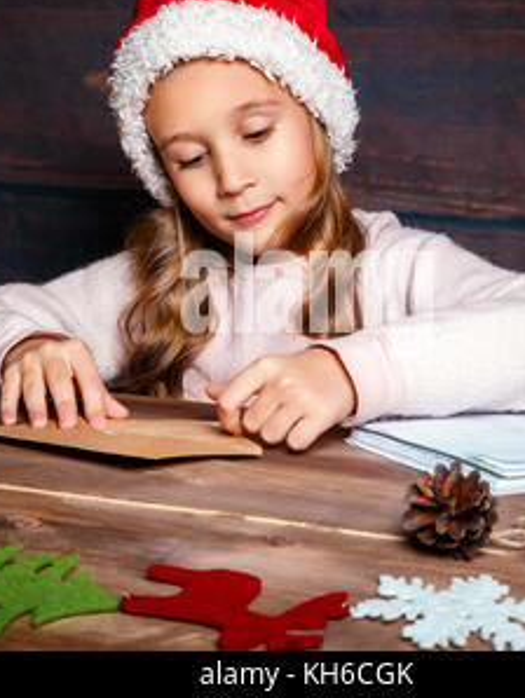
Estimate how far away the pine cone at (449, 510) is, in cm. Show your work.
Opposite edges: (402, 514), (498, 513)
Real size ≈ 6.3 cm
Size in the image = √((498 - 402)² + (514 - 513)²) = 96 px
Focal length ≈ 940 px
Distance from the camera = focal length × real size / size in the image = 940 × 6.3 / 96 = 61.7 cm
